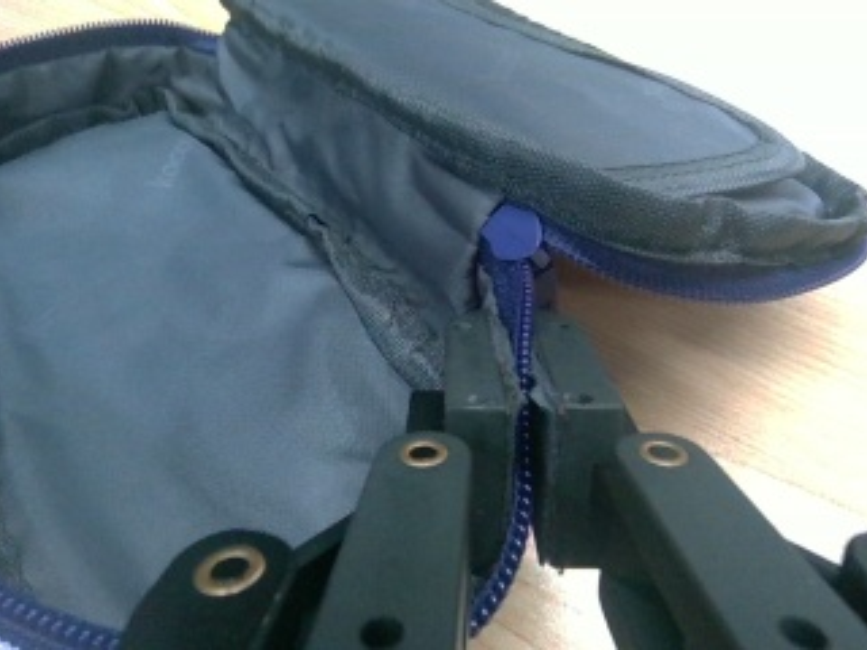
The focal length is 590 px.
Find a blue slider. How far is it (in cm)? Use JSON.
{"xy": [513, 234], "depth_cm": 10.8}
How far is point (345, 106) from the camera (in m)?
0.159
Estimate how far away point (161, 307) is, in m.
0.161
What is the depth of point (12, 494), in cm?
10.7
